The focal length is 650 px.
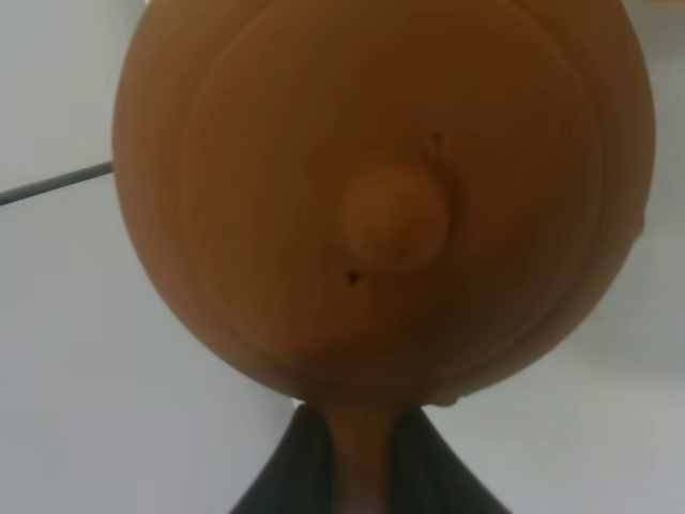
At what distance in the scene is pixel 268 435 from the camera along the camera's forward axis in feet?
0.969

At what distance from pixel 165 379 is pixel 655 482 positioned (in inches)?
7.85

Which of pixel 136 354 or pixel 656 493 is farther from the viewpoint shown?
pixel 136 354

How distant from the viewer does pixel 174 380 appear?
295 mm

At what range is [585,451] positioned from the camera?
0.692 feet

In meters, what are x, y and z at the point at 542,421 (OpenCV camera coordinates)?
(0.067, 0.055, 0.218)

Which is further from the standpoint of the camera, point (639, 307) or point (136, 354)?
point (136, 354)

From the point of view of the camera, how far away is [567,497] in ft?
0.741

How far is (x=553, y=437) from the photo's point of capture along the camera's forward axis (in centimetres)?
21.7

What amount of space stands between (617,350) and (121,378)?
0.208m

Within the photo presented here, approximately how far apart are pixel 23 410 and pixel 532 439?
214mm

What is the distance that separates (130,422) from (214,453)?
0.040m

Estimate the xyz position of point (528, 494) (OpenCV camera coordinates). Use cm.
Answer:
(6.8, 8.7, 24.0)

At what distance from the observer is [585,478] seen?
0.216 m

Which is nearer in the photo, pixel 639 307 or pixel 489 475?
pixel 639 307

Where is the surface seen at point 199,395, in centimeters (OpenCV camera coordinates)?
(-6.4, 6.3, 29.5)

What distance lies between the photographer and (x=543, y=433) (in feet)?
0.722

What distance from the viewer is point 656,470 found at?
0.637ft

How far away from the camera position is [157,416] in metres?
0.294

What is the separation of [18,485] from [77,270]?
9.7 cm

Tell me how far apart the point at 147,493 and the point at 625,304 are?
0.723 ft
